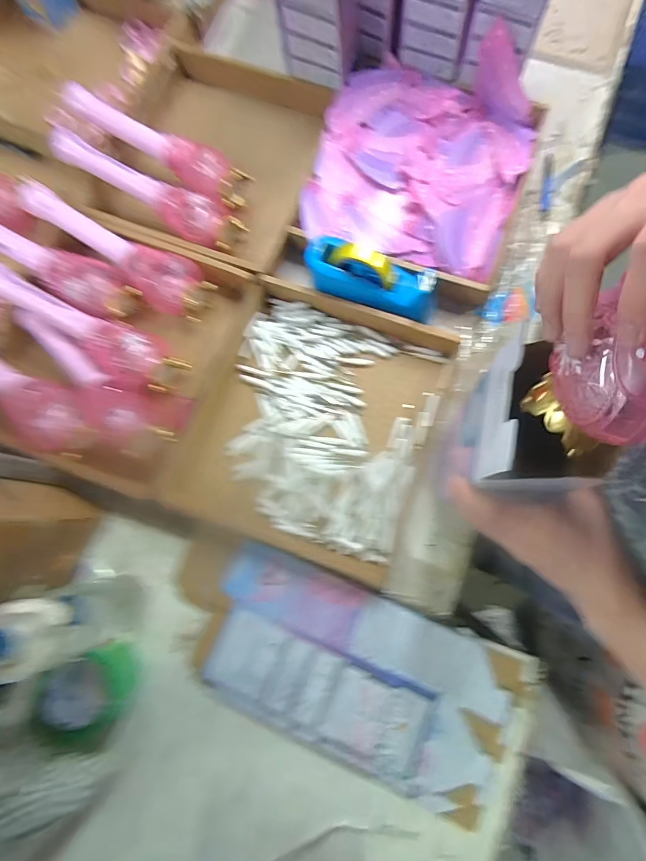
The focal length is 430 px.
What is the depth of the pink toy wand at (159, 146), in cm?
71.7
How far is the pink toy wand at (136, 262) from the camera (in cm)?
69.4
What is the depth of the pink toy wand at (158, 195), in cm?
70.3
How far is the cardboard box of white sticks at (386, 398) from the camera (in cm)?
64.3
